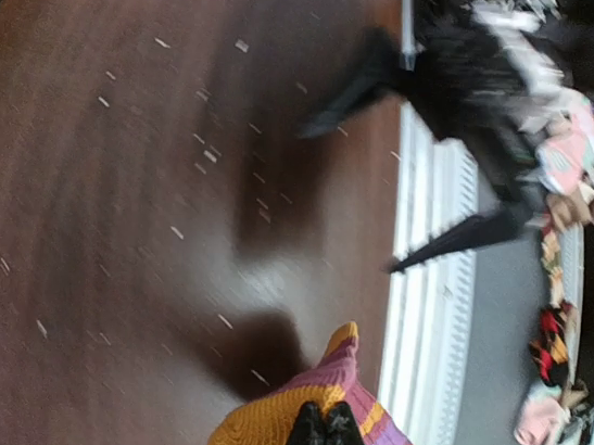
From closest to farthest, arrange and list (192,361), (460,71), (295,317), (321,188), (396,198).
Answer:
1. (460,71)
2. (192,361)
3. (295,317)
4. (321,188)
5. (396,198)

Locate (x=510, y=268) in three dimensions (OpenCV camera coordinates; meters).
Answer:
(0.293, 0.063, 0.441)

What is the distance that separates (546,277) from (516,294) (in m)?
0.116

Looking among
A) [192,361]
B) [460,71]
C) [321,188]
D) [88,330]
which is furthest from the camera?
[321,188]

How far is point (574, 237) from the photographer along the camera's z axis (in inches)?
23.44

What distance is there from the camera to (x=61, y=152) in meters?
0.211

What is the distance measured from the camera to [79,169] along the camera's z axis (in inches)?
8.54

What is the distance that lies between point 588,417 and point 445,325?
66.5cm

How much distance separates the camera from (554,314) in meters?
0.447

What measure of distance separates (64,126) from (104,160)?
0.039 m

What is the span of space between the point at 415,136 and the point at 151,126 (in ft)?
0.875

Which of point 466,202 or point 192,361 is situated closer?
point 192,361

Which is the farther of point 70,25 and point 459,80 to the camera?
point 70,25

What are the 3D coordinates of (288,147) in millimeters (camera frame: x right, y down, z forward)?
(-7, -62, 296)

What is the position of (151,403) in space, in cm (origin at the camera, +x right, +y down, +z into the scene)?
(-10.4, 12.5, 22.2)

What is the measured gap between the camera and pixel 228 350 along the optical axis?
0.254 meters

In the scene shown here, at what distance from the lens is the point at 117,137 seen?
0.231 meters

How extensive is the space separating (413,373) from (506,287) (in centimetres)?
20.1

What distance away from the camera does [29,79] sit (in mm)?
200

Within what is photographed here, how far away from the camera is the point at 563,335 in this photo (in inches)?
17.06

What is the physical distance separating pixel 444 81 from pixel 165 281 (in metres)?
0.223

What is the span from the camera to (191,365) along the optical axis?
0.239 metres
